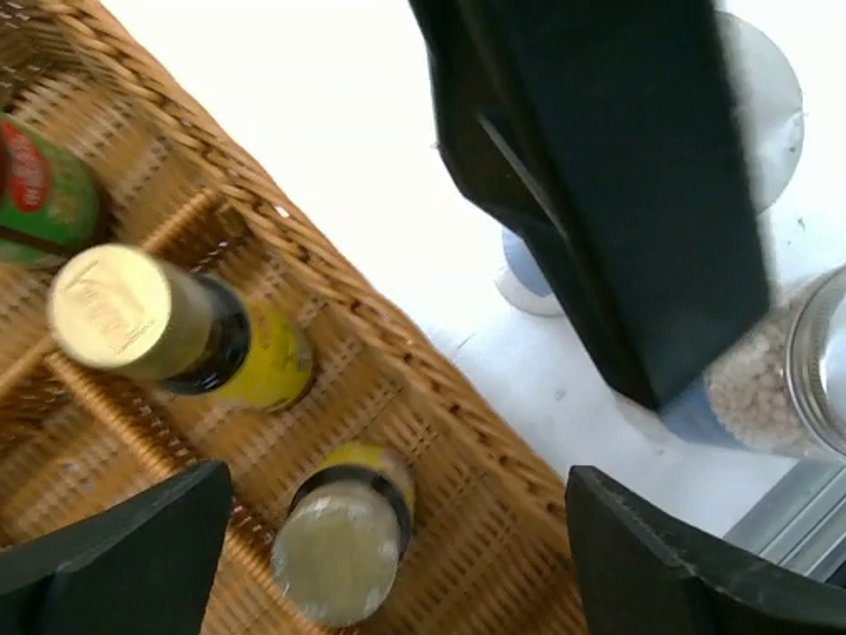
Are the gripper fingertips closer than 1.7 inches to the jar at [339, 547]? True or false? Answer: True
how far away is the small dark yellow-labelled bottle at [128, 315] from the camera in this shot
Report lengths in inches. Answer: I'd estimate 5.7 inches.
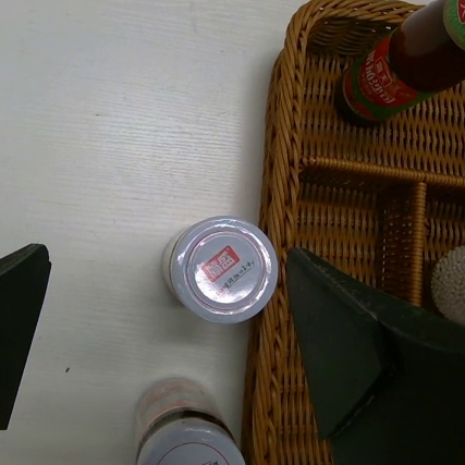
Are the gripper fingertips closer than 1.7 inches to the jar at [221, 262]? True or false? Answer: False
how far away is the wicker tray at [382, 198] from the camera in this shot
Report lengths in inches. Answer: I'd estimate 13.5 inches.
